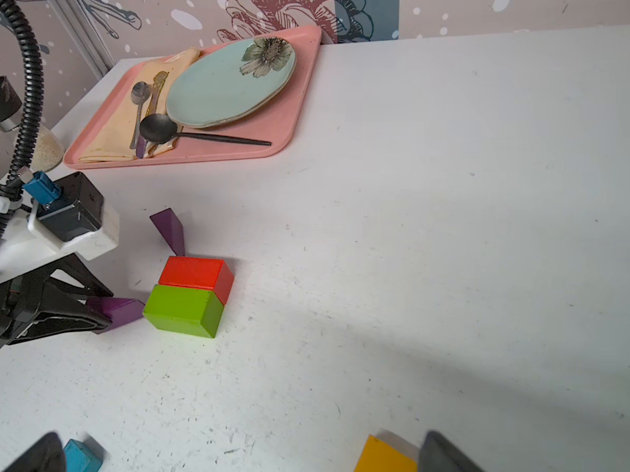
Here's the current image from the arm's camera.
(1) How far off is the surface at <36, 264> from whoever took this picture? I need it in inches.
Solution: The depth is 8.1 inches.
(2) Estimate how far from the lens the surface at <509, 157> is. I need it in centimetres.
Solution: The surface at <509, 157> sits about 35.6 centimetres away.
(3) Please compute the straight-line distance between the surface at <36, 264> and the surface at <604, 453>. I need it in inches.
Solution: ~13.8 inches
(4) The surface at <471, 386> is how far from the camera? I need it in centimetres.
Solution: The depth is 24.9 centimetres.
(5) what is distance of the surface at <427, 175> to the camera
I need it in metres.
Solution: I'd say 0.360 metres.
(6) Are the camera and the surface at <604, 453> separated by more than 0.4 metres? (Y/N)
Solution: N.
